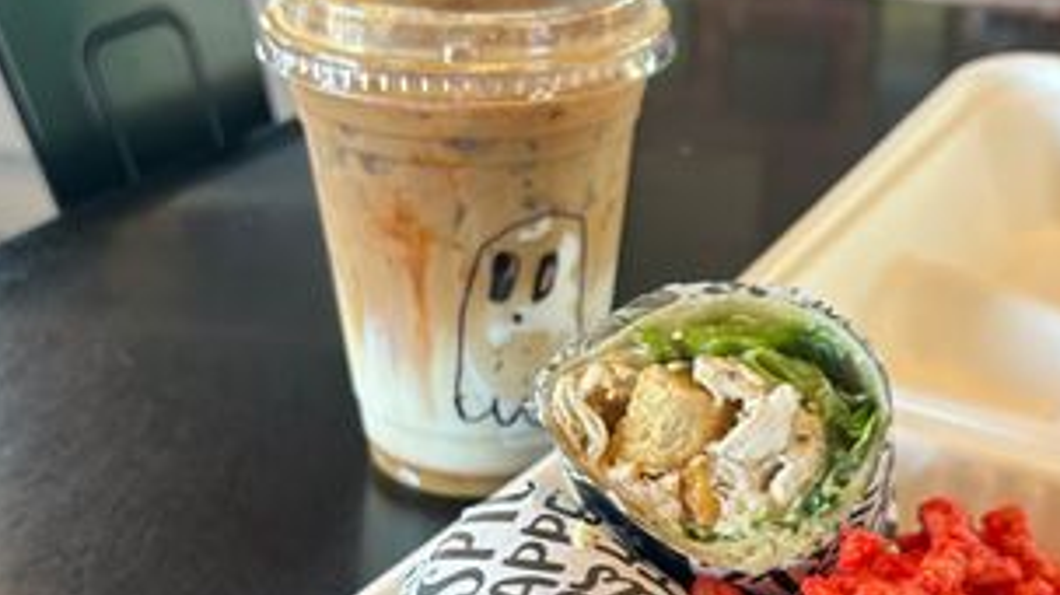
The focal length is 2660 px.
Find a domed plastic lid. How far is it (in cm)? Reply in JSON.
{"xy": [460, 12], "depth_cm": 66.3}
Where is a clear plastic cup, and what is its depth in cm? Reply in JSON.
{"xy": [463, 166], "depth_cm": 64.0}
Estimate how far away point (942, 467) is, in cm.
66.8
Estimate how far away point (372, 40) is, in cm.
63.6
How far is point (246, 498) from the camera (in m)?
0.703
